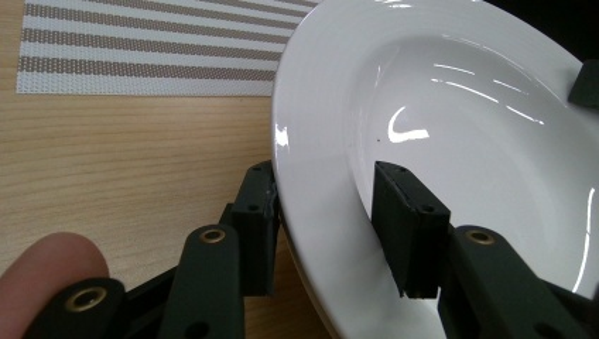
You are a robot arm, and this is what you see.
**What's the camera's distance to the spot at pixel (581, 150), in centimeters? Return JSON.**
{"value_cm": 16.8}

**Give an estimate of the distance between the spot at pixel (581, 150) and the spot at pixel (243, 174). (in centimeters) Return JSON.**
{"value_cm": 18.5}

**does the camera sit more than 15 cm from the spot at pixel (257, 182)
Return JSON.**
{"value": false}

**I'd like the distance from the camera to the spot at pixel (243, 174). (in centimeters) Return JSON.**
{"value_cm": 15.4}

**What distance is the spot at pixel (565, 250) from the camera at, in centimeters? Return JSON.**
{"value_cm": 15.7}

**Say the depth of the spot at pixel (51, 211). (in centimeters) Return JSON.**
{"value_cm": 11.4}

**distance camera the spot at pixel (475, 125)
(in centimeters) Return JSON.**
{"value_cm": 17.8}

